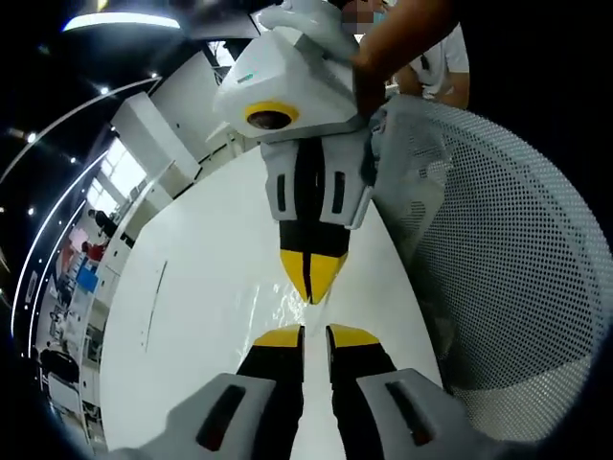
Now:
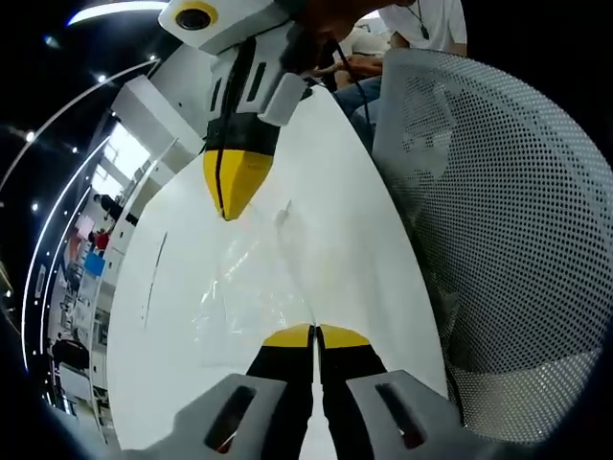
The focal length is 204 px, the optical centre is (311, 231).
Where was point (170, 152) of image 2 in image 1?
[166, 175]
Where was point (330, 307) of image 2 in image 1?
hidden
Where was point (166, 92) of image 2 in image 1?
[165, 112]
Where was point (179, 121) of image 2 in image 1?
[176, 143]
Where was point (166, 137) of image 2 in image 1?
[162, 158]
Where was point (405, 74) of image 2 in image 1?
[404, 117]
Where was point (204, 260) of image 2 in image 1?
[209, 290]
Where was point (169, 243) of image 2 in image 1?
[170, 270]
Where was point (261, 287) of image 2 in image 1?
[270, 318]
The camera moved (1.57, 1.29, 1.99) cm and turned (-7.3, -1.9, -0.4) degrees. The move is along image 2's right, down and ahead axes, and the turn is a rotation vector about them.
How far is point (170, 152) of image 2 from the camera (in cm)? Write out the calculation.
Same point in image 1: (166, 175)
Lens distortion: too large to triangulate
Depth ≈ 263.7 cm
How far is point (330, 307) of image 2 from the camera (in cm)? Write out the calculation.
Same point in image 1: hidden, so can't triangulate
Depth ≈ 19.9 cm
